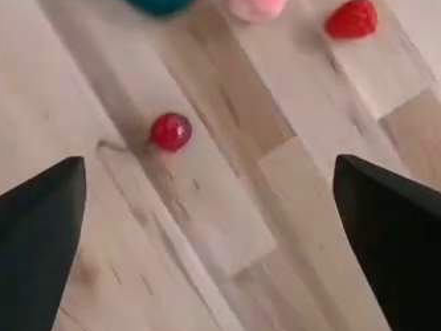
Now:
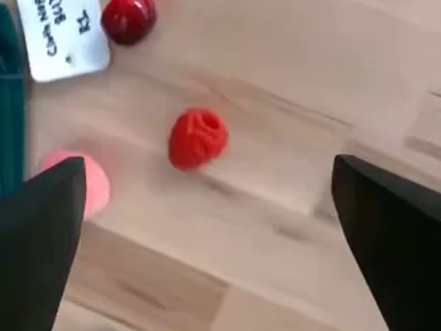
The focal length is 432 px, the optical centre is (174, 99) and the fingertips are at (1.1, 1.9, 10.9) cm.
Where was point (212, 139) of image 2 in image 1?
[364, 25]
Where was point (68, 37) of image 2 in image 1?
out of view
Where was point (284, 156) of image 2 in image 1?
[385, 72]
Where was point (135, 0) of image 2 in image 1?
out of view
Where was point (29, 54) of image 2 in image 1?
out of view
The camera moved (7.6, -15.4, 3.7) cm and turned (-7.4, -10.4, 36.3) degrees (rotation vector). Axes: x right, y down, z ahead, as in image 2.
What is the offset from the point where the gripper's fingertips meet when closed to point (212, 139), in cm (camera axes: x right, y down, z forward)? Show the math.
Match in image 1: (364, 25)
Lens distortion: small
Corrected for the turn = (364, 25) rotated by (7.4, 10.4, -36.3) degrees = (359, -180)
Disparity in y = -180 − 139 = -319 px
Pixels from centre = -180 − 99 = -279 px
Depth = (focal length × move down − pixels from centre × move ahead) / disparity = (432 × (-15.4) − (-279) × 3.7) / (-319) = (-6652.8 − (-1032.3)) / (-319) = -5620.5 / (-319) = 17.6 cm
Right of the camera = (x − centre x) × depth / focal length = (212 − 174) × 17.6 / 432 = 1.5 cm
Down from the camera = (y − centre y) × depth / focal length = (139 − 99) × 17.6 / 432 = 1.6 cm
From the fingertips = (right, down, depth) − fingertips = (1.5, 1.6, 17.6) − (1.1, 1.9, 10.9) = (0.4, -0.3, 6.7) cm
Between the fingers? no
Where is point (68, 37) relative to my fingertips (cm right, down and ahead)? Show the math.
Match in image 1: out of view, so can't triangulate
Depth ≈ 18.7 cm
Right of the camera = (x − centre x) × depth / focal length = (68 − 174) × 18.7 / 432 = -4.6 cm
Down from the camera = (y − centre y) × depth / focal length = (37 − 99) × 18.7 / 432 = -2.7 cm
From the fingertips = (right, down, depth) − fingertips = (-4.6, -2.7, 18.7) − (1.1, 1.9, 10.9) = (-5.7, -4.6, 7.8) cm
Between the fingers? no
